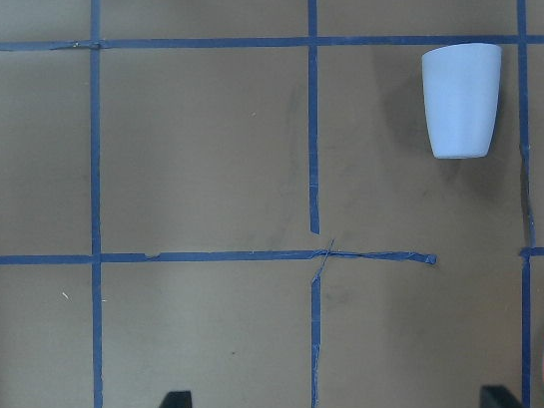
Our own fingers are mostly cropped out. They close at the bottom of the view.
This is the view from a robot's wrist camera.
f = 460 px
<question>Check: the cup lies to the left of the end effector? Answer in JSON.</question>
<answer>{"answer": false}</answer>
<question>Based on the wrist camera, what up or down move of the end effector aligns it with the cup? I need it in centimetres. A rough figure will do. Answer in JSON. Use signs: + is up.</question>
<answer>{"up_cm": 18}</answer>
